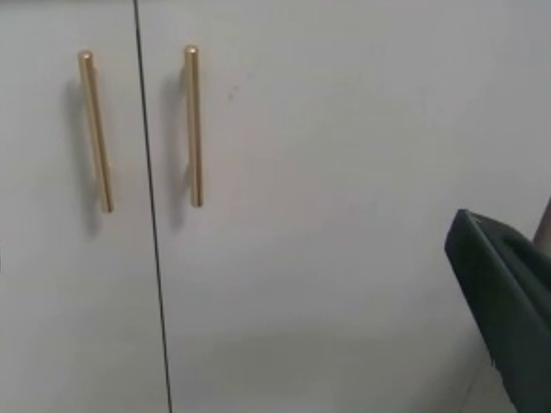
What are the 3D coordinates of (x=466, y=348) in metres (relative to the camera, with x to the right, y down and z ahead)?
(0.228, 0.175, 0.762)

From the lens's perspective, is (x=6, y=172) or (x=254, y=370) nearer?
(x=6, y=172)

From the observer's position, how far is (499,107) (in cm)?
56.0

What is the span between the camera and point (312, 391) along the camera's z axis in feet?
2.565

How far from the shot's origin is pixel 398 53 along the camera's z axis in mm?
513

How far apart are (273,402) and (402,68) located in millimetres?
469

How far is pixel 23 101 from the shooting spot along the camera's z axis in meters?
0.483

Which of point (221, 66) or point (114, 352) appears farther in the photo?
point (114, 352)

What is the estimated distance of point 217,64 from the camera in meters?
0.498

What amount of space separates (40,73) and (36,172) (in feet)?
0.312

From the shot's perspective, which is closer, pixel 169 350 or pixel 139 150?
pixel 139 150

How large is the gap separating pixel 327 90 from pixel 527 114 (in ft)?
0.593

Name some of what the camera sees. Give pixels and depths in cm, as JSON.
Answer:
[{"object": "cabinet doors", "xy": [146, 292], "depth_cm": 63.3}]

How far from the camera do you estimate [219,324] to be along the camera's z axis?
68.0cm

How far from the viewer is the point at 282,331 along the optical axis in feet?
2.293

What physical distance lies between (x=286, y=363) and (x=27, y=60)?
0.465m

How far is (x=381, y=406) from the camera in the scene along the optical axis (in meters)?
0.821

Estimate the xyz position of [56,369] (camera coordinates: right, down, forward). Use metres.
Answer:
(-0.265, 0.197, 0.684)
